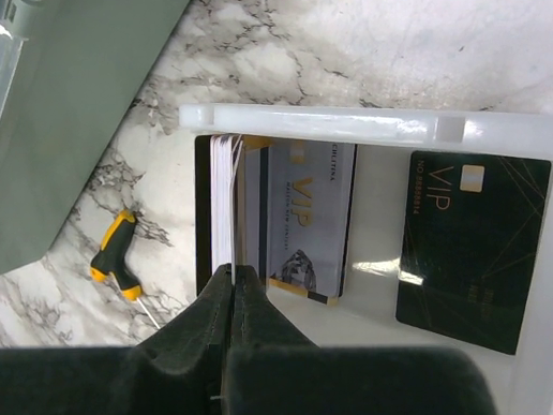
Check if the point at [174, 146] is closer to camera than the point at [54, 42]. no
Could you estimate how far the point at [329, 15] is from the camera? 211 millimetres
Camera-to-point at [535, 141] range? 104 millimetres
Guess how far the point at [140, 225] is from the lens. 327 millimetres
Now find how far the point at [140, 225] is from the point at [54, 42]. 159 millimetres
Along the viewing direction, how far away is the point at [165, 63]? 281 millimetres
